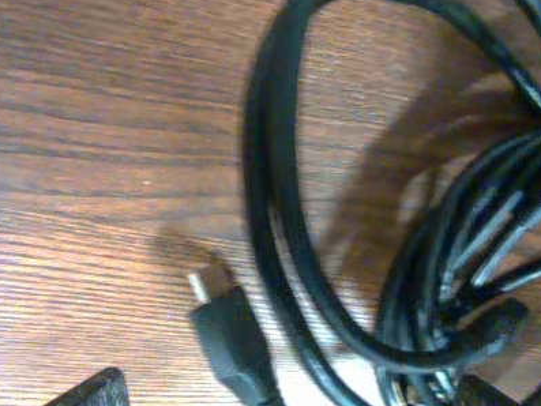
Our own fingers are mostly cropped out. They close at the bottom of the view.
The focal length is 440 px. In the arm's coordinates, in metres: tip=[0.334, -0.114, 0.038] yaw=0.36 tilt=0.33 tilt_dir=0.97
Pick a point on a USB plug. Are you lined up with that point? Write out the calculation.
USB plug: pixel (220, 309)
Going straight down, the gripper lands at: (259, 313)
Offset right in the image ≈ -0.012 m
Offset up in the image ≈ 0.003 m
Image right, in the arm's axes = (cos(yaw), sin(yaw)) = (cos(0.36), sin(0.36)) = (0.936, 0.352)
Image up, in the arm's axes = (-sin(yaw), cos(yaw)) = (-0.352, 0.936)
Move = offset right × image right + offset up × image up = -0.012 × (0.936, 0.352) + 0.003 × (-0.352, 0.936) = (-0.012, -0.001) m
Goal = tip + move = (0.334, -0.114) + (-0.012, -0.001) = (0.322, -0.115) m
Distance to move = √((-0.012)² + (-0.001)²) = 0.012 m
Lined up (within 0.02 m)? 0.012 < 0.02, so yes
